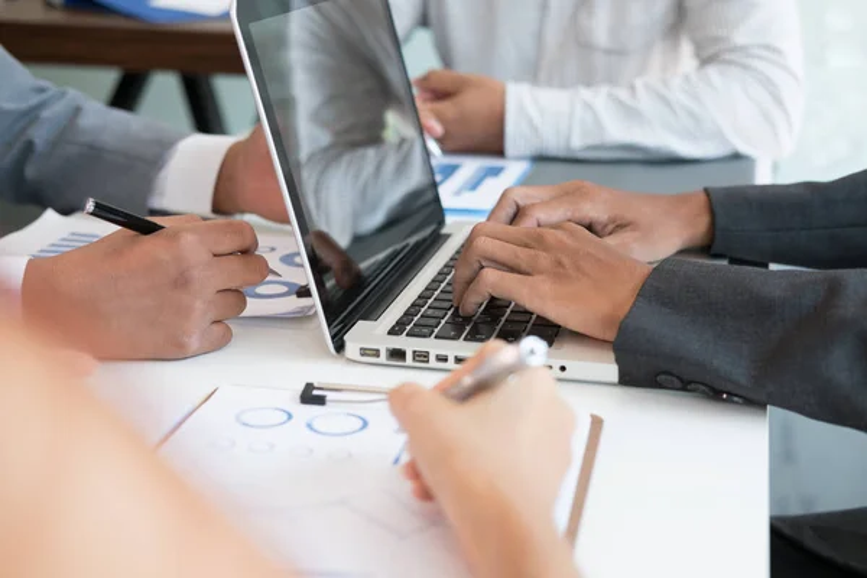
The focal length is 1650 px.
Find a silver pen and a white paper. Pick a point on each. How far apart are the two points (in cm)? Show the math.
Silver pen: pixel (500, 367), depth ≈ 83.3 cm
White paper: pixel (324, 484), depth ≈ 90.7 cm
Gap across the image ≈ 11.6 cm
Depth gap = 90.7 − 83.3 = 7.4 cm
Straight-line distance = √(gap across the image² + depth gap²) = √(11.6² + 7.4²) = 13.8 cm
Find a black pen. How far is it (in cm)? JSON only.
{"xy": [127, 220], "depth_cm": 105.1}
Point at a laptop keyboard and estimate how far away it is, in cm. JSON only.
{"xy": [473, 327], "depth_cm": 107.9}
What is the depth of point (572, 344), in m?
1.057
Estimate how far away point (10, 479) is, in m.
0.623
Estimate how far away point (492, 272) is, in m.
1.070
